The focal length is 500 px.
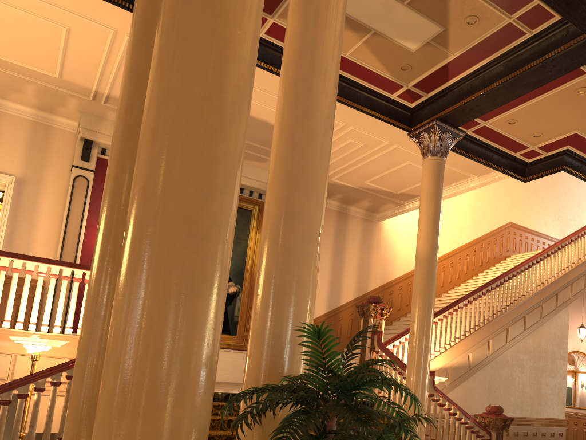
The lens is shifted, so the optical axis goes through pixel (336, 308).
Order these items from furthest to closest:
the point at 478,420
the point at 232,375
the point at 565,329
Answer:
1. the point at 565,329
2. the point at 232,375
3. the point at 478,420

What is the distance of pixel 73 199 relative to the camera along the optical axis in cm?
934

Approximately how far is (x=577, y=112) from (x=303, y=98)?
6.52 meters

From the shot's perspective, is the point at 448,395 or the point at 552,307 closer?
the point at 448,395

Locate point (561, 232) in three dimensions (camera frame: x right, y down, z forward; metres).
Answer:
(8.40, -2.79, 18.30)

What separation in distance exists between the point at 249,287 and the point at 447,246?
6744mm

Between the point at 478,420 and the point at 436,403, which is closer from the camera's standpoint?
the point at 436,403

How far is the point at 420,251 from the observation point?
7.66 m

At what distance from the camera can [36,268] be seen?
30.4 ft

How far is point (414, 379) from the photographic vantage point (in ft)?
24.2

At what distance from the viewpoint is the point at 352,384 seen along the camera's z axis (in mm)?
1932

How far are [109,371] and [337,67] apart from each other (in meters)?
2.27

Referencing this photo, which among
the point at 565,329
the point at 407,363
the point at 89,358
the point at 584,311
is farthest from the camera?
the point at 584,311

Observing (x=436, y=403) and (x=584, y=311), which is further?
(x=584, y=311)

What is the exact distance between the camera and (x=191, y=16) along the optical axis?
1.60 m

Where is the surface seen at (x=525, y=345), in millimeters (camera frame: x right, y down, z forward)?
(4247, 797, 10893)

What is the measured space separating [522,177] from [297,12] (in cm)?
778

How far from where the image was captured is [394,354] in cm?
806

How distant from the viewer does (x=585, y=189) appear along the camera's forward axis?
760 inches

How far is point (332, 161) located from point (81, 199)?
495 centimetres

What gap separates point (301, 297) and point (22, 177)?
893cm

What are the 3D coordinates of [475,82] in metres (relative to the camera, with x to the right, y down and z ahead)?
(1.96, -3.17, 6.98)

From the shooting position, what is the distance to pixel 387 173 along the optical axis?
10.8 m
